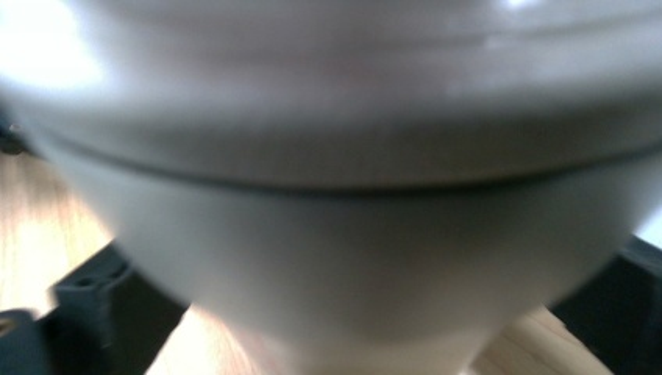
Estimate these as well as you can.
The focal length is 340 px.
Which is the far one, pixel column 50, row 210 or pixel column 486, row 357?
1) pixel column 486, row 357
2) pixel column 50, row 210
2)
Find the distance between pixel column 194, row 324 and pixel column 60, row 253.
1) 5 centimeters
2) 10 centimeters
2)
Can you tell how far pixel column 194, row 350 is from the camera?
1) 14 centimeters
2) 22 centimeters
1)
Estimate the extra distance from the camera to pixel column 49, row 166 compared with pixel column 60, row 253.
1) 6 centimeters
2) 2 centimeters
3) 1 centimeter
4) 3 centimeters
1)
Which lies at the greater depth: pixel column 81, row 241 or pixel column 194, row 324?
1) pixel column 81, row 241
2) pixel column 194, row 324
1)
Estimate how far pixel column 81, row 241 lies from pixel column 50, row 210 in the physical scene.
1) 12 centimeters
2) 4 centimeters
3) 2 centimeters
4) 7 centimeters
2)
